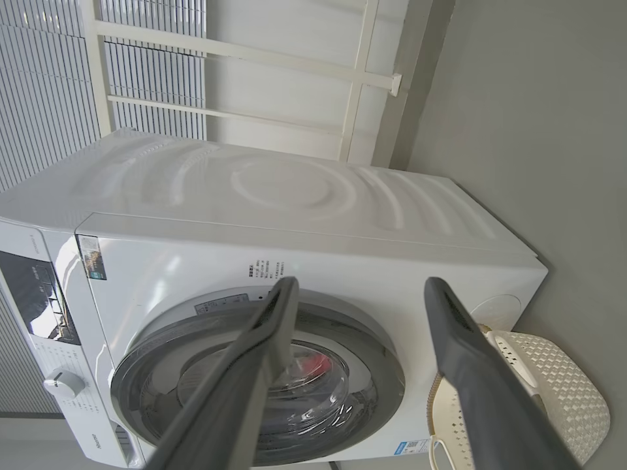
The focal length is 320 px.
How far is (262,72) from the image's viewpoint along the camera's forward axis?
1070 mm

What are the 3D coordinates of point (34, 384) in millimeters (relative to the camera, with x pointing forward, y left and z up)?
(1658, 1362, -732)

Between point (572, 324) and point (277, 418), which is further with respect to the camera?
point (277, 418)

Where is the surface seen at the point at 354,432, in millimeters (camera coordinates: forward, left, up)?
(607, -79, -381)

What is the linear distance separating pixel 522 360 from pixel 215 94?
1.128 meters

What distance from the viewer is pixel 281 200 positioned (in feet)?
1.767

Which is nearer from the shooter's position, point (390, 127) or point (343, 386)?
point (343, 386)

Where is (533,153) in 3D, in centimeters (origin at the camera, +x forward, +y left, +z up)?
(53.3, -39.7, 14.8)

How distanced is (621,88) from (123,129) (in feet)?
2.849

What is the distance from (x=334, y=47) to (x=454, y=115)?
0.489 m

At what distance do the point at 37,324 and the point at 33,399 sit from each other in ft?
5.702

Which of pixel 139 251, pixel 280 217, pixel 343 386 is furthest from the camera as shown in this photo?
pixel 343 386

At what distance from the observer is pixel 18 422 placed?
1689 mm

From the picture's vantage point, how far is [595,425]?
1.114ft

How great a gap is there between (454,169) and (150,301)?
0.729 meters

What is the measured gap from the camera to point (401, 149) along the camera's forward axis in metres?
1.048

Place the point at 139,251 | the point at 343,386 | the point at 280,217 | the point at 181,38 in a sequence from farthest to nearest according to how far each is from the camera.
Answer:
the point at 181,38
the point at 343,386
the point at 280,217
the point at 139,251

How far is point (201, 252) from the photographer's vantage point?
0.417 m

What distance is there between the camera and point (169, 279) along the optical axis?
436 mm

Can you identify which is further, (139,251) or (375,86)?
(375,86)

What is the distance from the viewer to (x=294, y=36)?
1027mm

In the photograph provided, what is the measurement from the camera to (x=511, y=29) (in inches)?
23.35

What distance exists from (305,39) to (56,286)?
0.963m
